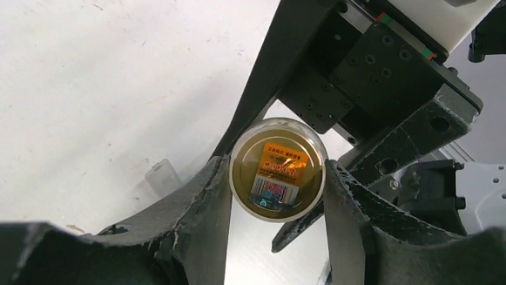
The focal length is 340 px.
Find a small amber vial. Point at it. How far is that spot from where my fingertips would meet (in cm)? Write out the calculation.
Where the fingertips would meet: at (279, 166), depth ≈ 14.9 cm
Small amber vial: at (277, 158), depth ≈ 13.9 cm
Ahead = object depth - fingertip depth = 13.9 - 14.9 = -1.0 cm
Right of the fingertips ≈ -0.1 cm
Down from the fingertips ≈ -0.4 cm
Straight-line distance = √(ahead² + right² + down²) = √((-1.0)² + (-0.1)² + (-0.4)²) = 1.1 cm
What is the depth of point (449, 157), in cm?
65.4
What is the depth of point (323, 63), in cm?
18.8
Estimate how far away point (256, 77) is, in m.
0.17
